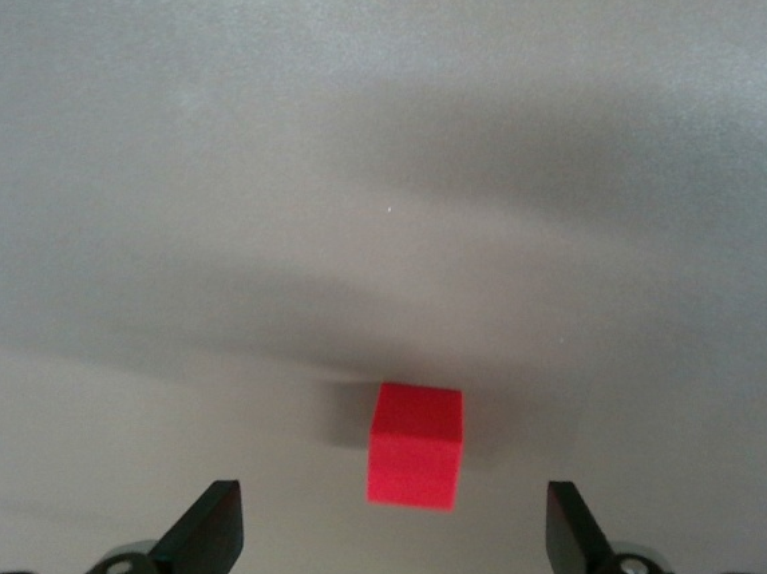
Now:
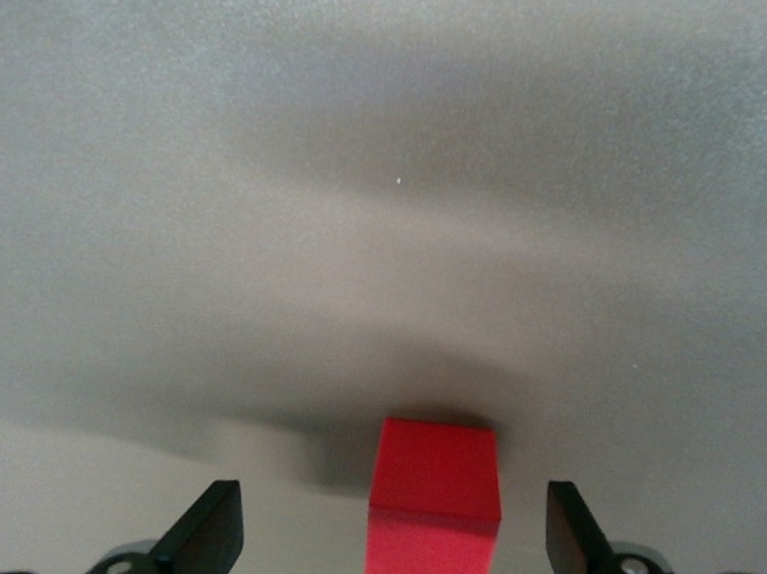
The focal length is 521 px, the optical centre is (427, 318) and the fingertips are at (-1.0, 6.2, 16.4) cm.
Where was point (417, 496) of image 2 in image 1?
[406, 428]
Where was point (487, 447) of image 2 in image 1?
[457, 402]
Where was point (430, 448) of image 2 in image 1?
[416, 401]
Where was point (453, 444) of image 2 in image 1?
[432, 398]
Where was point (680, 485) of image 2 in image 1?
[604, 439]
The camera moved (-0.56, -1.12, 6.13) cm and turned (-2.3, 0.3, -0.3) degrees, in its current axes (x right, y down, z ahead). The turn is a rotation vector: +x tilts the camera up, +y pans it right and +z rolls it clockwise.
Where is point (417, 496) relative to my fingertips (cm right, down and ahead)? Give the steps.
Same point in image 1: (406, 428)
Lens distortion: small
Corrected for the turn = (406, 428) rotated by (2.3, -0.3, 0.3) degrees = (403, 406)
Parallax in y = 406 − 496 = -90 px
Pixels from centre = 406 − 318 = 88 px
Depth = (focal length × move down − pixels from centre × move ahead) ÷ parallax = (521 × (-1.12) − 88 × 6.13) ÷ (-90) = (-583.52 − 539.44) ÷ (-90) = -1122.96 ÷ (-90) = 12.5 cm
Right of the camera = (x − centre x) × depth ÷ focal length = (417 − 427) × 12.5 ÷ 521 = -0.2 cm
Down from the camera = (y − centre y) × depth ÷ focal length = (496 − 318) × 12.5 ÷ 521 = 4.3 cm
Offset = (right, down, depth) − fingertips = (-0.2, 4.3, 12.5) − (-1.0, 6.2, 16.4) = (0.8, -1.9, -3.9) cm
Between the fingers? no
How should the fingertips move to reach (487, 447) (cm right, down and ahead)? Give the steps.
Same point in image 1: (457, 402)
Lens distortion: small
Corrected for the turn = (457, 402) rotated by (2.3, -0.3, 0.3) degrees = (454, 381)
Parallax in y = 381 − 447 = -66 px
Pixels from centre = 381 − 318 = 63 px
Depth = (focal length × move down − pixels from centre × move ahead) ÷ parallax = (521 × (-1.12) − 63 × 6.13) ÷ (-66) = (-583.52 − 386.19) ÷ (-66) = -969.71 ÷ (-66) = 14.7 cm
Right of the camera = (x − centre x) × depth ÷ focal length = (487 − 427) × 14.7 ÷ 521 = 1.7 cm
Down from the camera = (y − centre y) × depth ÷ focal length = (447 − 318) × 14.7 ÷ 521 = 3.6 cm
Offset = (right, down, depth) − fingertips = (1.7, 3.6, 14.7) − (-1.0, 6.2, 16.4) = (2.7, -2.6, -1.7) cm
Between the fingers? no
